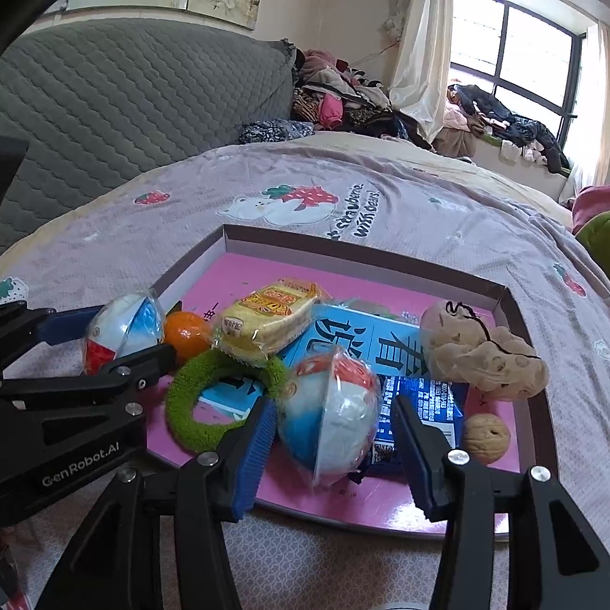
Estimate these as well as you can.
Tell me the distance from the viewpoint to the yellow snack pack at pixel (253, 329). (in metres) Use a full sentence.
In this image, the depth of the yellow snack pack at pixel (253, 329) is roughly 0.153 metres.
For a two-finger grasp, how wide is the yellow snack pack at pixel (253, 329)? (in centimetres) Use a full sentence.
Measured across, the yellow snack pack at pixel (253, 329) comes to 4.2 centimetres.
